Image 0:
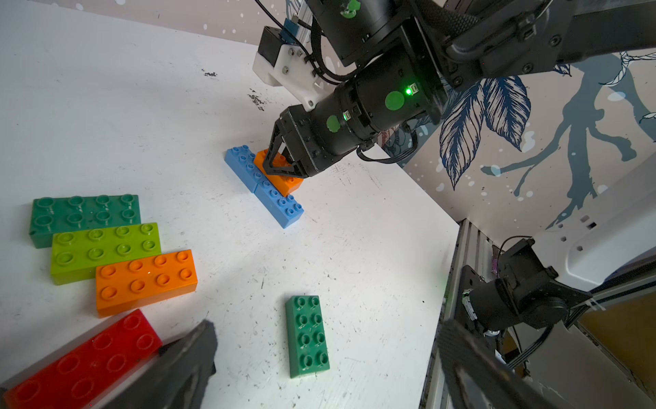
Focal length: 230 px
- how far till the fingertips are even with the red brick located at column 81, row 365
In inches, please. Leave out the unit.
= 0.8
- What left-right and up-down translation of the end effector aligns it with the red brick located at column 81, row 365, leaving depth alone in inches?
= 5.9 to the left / 2.3 down
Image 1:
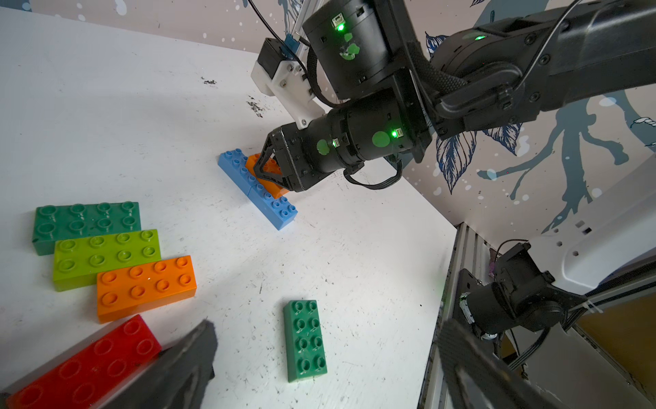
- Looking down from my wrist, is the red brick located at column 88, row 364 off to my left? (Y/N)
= Y
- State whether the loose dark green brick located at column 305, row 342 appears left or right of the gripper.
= left
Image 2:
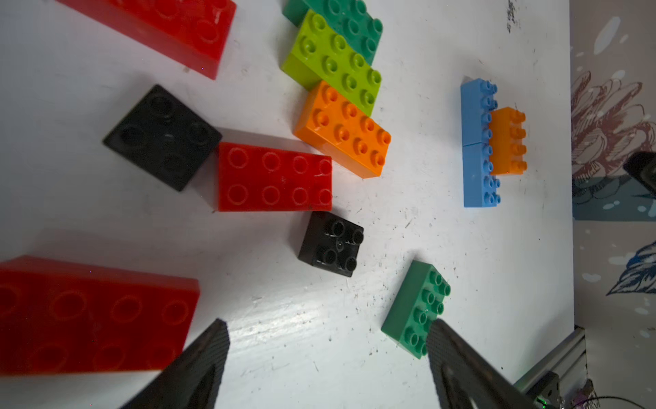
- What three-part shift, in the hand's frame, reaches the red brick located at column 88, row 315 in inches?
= 3.4 to the left / 0.6 up / 0.2 back
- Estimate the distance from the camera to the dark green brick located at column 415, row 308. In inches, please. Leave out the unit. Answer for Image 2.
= 7.1
